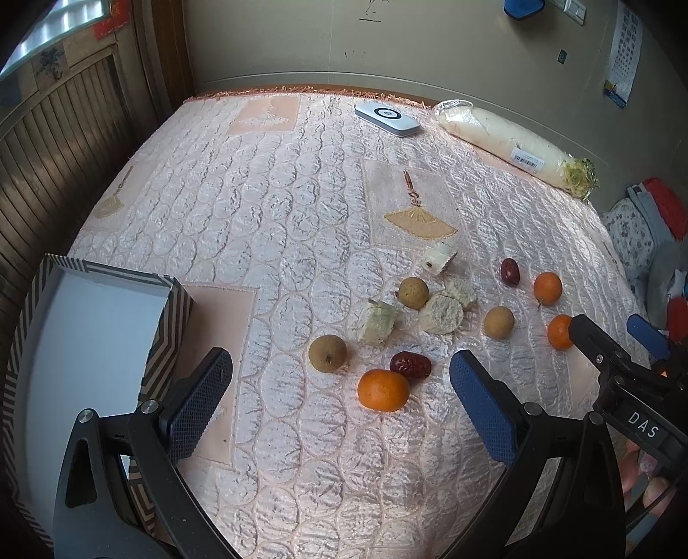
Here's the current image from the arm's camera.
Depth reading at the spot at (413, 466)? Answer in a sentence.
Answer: Along the camera's viewing axis, the spot at (413, 466) is 5.7 inches out.
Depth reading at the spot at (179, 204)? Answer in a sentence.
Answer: Along the camera's viewing axis, the spot at (179, 204) is 9.6 inches out.
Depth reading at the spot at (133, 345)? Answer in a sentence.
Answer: Along the camera's viewing axis, the spot at (133, 345) is 6.4 inches out.
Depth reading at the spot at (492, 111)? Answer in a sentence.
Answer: Along the camera's viewing axis, the spot at (492, 111) is 22.4 inches out.
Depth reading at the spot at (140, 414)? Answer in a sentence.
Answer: Along the camera's viewing axis, the spot at (140, 414) is 2.3 inches out.
